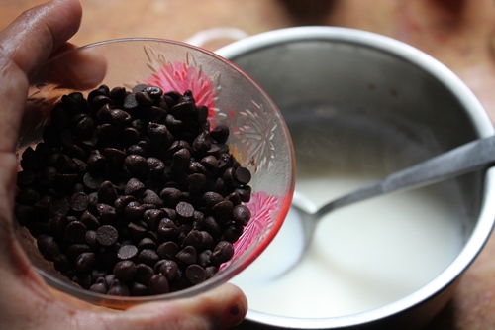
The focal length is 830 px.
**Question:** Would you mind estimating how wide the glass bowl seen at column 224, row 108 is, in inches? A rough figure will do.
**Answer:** Close to 5 inches.

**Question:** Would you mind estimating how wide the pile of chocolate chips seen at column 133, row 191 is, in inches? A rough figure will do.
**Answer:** Close to 4 inches.

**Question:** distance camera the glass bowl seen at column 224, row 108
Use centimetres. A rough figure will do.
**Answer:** Close to 36 centimetres.

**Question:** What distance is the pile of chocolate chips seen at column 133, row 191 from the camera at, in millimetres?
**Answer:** About 322 millimetres from the camera.

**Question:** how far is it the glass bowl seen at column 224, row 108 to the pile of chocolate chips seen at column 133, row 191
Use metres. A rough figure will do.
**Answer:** Looks like 0.06 metres.

